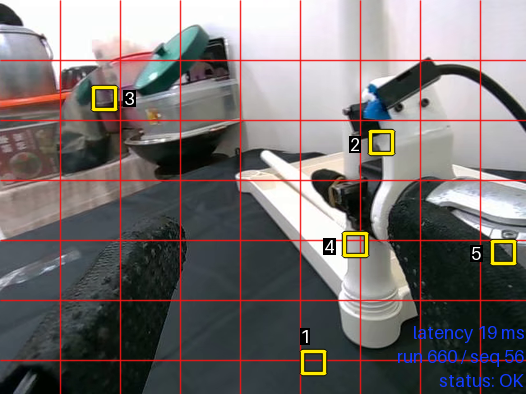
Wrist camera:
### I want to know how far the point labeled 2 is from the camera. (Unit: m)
0.206

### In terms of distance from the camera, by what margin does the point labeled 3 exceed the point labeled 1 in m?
0.895

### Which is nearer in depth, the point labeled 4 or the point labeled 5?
point labeled 5

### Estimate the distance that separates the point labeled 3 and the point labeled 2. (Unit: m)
1.215

